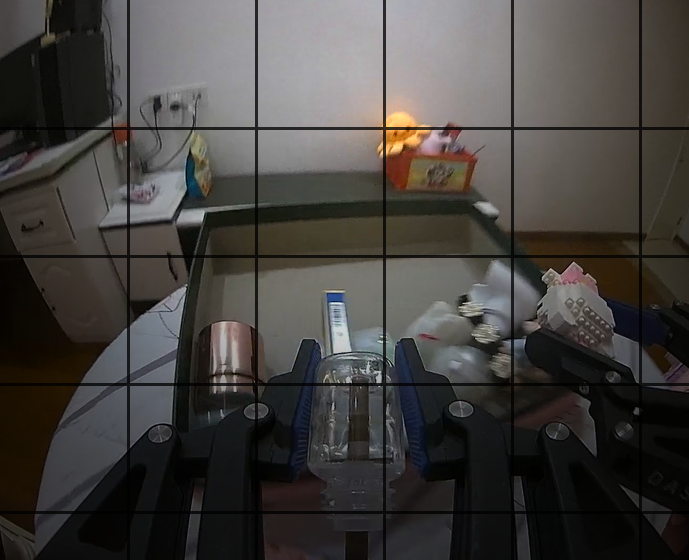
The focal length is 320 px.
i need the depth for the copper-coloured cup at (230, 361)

17.7 cm.

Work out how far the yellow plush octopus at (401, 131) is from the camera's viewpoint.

106.9 cm.

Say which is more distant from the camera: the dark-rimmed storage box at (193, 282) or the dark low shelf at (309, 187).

The dark low shelf.

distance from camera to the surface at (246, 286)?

28.2 cm.

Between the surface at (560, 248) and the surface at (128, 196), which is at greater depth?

The surface at (560, 248).

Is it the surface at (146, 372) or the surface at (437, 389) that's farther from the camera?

The surface at (146, 372).

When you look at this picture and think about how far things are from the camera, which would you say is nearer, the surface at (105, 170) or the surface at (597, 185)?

The surface at (105, 170).

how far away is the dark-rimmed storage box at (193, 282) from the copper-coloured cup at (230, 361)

7.1 cm.

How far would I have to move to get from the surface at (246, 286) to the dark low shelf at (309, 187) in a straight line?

94.3 cm.

